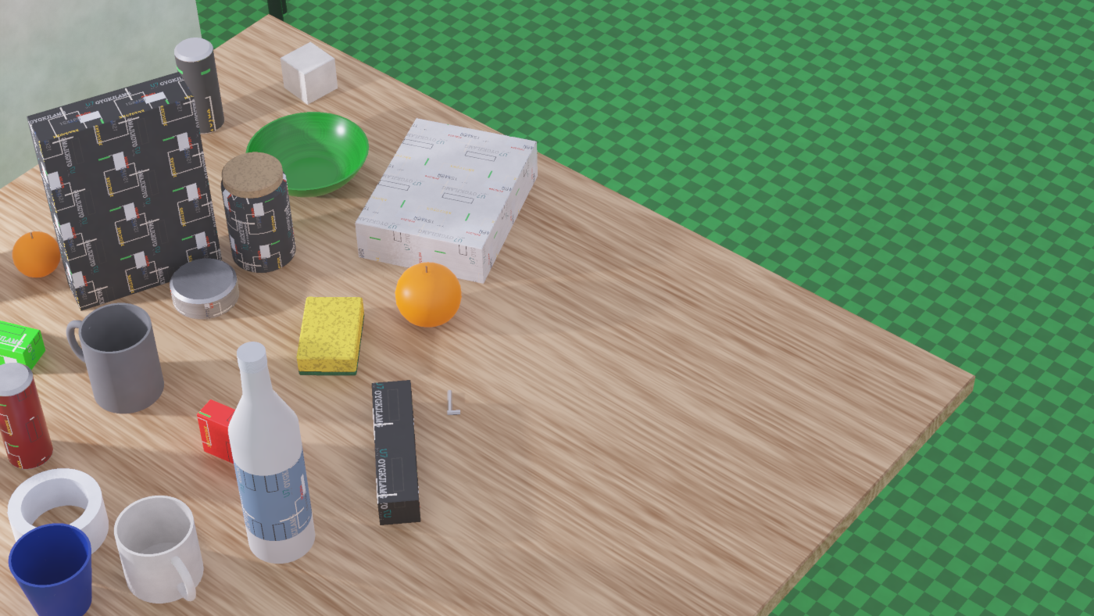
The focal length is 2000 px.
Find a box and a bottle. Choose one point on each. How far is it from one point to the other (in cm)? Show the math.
Box: at (448, 199), depth: about 261.8 cm
Bottle: at (269, 465), depth: about 215.0 cm
Gap in the image plane: about 35.3 cm
Depth gap = 261.8 - 215.0 = 46.8 cm
Total distance = sqrt(gap in the image plane^2 + depth gap^2) = sqrt(35.3^2 + 46.8^2) = 58.6 cm
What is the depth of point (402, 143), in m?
2.703
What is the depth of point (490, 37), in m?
4.382
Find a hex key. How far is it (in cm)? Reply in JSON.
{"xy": [450, 404], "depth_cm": 243.1}
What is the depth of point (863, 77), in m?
4.258
